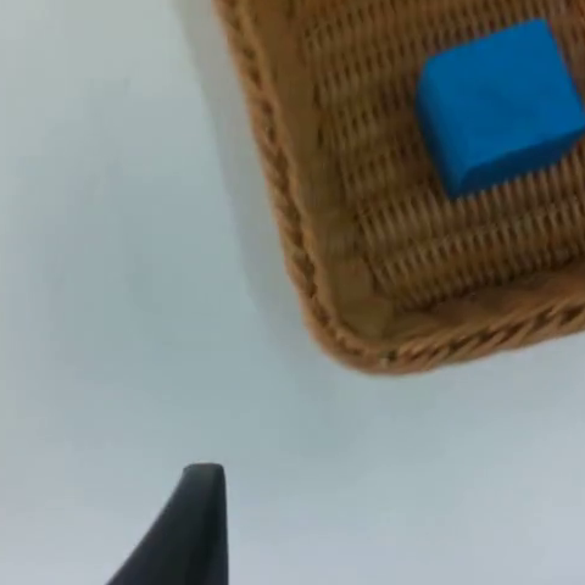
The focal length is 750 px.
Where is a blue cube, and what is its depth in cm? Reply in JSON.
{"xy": [501, 110], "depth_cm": 30.1}
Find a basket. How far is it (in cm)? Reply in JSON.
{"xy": [414, 280], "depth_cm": 34.9}
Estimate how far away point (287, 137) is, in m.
0.317
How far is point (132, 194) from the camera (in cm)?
38.4
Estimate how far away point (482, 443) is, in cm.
34.7
